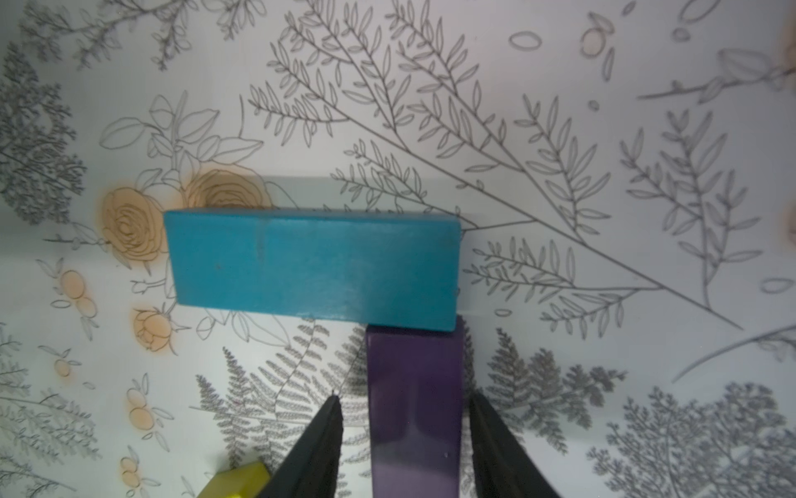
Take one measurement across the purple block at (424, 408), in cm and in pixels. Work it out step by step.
Real size ≈ 2.9 cm
Endpoints: (368, 410), (464, 407)
Apparent size = sqrt((464 - 368)^2 + (410 - 407)^2) = 96 px
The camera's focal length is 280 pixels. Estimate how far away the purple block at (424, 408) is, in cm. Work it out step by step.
Distance = focal length * real size / apparent size = 280 * 2.9 / 96 = 8.5 cm
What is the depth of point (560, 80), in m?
0.07
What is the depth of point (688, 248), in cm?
7.7
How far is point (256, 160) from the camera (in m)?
0.09
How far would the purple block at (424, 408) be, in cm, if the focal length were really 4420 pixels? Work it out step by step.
Distance = focal length * real size / apparent size = 4420 * 2.9 / 96 = 133.5 cm
